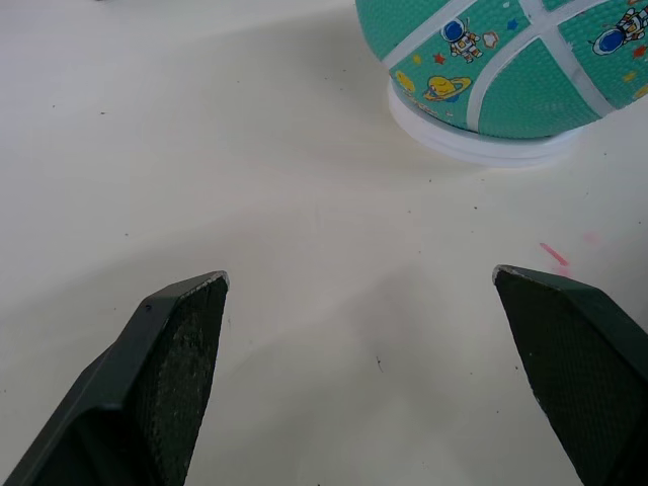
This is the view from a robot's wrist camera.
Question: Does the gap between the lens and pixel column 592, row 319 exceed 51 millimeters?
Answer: Yes

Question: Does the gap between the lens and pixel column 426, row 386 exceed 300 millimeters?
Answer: No

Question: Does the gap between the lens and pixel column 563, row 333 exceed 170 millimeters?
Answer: No

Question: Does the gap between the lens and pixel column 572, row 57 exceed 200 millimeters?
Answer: No

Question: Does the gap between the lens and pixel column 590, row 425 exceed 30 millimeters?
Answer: Yes

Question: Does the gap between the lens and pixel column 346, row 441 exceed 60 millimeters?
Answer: Yes

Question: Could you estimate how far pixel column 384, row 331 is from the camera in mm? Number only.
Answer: 143

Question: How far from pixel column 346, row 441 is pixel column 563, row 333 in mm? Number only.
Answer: 73

